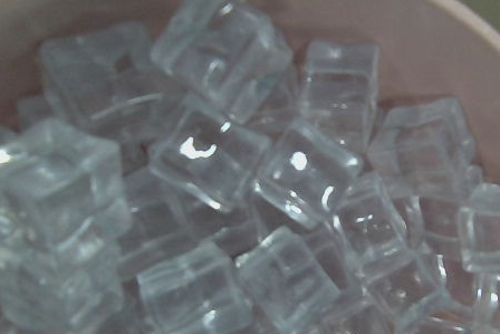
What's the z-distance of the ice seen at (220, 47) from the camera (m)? Approximately 0.123m.
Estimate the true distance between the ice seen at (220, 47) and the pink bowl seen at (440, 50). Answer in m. They're about 0.060m apart.
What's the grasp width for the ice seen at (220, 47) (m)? Around 0.029m, I'd say.
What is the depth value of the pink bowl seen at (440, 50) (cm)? Its depth is about 14.1cm.
